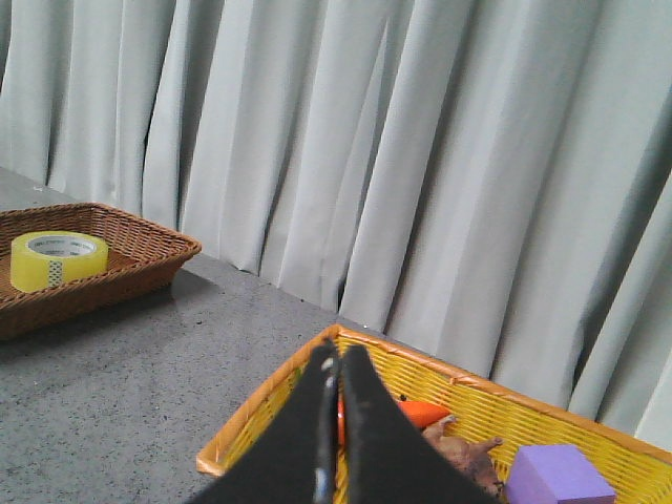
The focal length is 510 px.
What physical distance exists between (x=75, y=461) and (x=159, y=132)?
0.590m

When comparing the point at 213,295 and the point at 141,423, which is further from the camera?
the point at 213,295

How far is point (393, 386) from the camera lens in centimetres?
58.3

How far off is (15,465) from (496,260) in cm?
55.7

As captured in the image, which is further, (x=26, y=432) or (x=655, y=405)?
(x=655, y=405)

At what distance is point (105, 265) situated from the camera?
675 millimetres

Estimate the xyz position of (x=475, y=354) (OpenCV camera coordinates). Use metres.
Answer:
(0.188, 0.158, 0.719)

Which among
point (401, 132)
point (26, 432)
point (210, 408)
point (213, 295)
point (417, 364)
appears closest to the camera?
point (26, 432)

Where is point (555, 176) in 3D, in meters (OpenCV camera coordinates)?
(0.272, -0.081, 0.651)

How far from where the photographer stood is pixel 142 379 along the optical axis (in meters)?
0.543

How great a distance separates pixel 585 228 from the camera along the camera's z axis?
63.6 centimetres

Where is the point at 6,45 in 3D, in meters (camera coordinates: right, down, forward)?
(-0.650, -0.381, 1.009)

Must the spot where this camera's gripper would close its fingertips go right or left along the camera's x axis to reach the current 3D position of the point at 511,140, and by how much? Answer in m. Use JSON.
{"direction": "right", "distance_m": 0.213}

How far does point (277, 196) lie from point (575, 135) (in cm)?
44.6

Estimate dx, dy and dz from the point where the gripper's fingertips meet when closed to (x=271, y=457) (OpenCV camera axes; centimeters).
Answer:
(-1.0, -0.2, -4.6)

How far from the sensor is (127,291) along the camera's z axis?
66.5 centimetres

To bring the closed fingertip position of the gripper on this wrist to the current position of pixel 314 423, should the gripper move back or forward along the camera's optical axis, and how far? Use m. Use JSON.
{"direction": "back", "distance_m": 0.037}

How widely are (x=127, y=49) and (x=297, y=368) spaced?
632 mm

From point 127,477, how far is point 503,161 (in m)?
0.530

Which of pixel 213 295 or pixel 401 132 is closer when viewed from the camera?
pixel 401 132

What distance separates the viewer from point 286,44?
2.523 feet

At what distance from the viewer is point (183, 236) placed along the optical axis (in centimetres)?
76.4

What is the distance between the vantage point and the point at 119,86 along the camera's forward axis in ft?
2.900

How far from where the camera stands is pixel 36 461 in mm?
413

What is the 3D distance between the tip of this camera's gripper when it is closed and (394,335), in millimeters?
680

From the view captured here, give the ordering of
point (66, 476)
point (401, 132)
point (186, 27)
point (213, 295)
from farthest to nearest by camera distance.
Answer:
point (186, 27)
point (213, 295)
point (401, 132)
point (66, 476)

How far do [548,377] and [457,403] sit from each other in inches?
7.58
